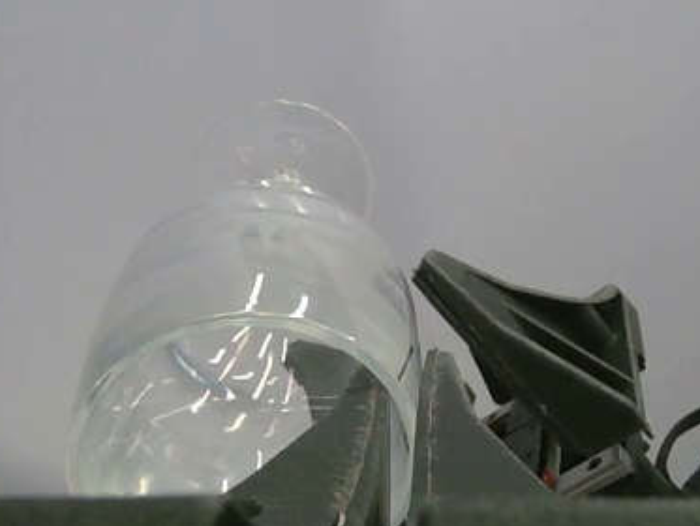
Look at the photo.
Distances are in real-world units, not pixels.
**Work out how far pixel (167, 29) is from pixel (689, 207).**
51.5 cm

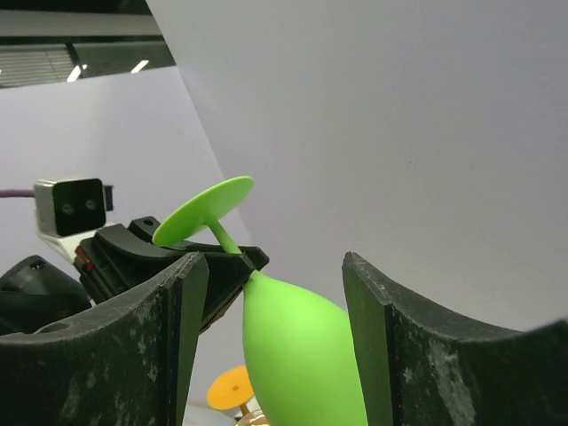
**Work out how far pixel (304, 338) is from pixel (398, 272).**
67.2 cm

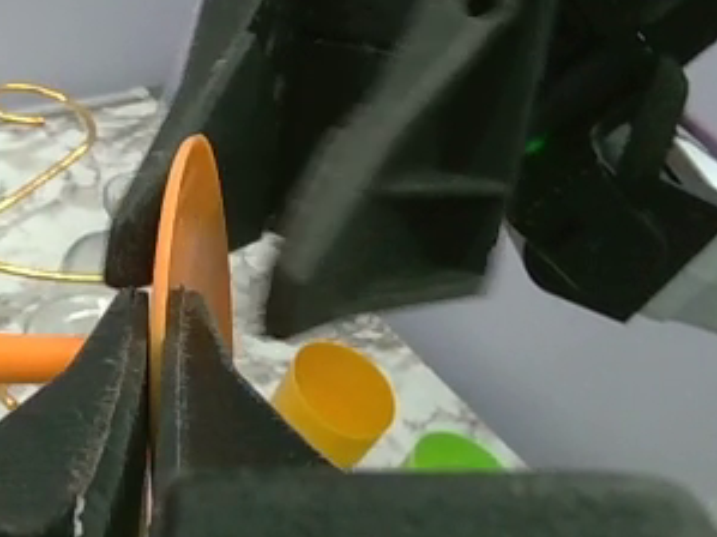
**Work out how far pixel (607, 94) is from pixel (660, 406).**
68.0 cm

